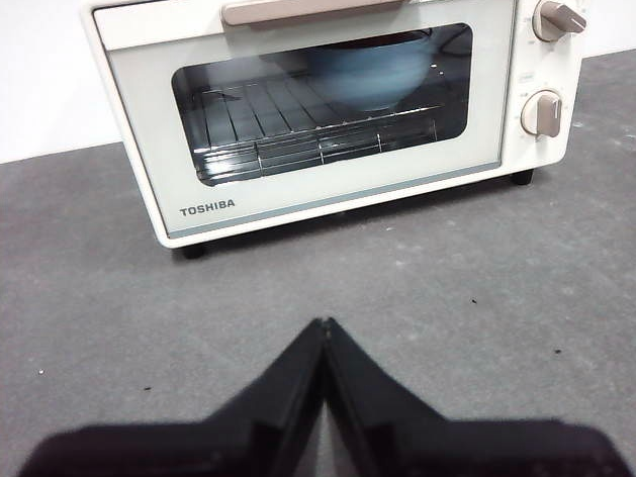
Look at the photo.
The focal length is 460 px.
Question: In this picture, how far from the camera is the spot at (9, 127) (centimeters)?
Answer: Depth: 68.8 cm.

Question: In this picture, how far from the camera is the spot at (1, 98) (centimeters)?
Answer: Depth: 66.6 cm.

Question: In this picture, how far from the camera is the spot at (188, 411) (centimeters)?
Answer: Depth: 26.4 cm.

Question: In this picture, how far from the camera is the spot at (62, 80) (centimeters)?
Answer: Depth: 67.3 cm.

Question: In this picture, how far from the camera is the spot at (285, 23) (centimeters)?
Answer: Depth: 30.9 cm.

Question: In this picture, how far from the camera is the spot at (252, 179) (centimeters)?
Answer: Depth: 36.4 cm.

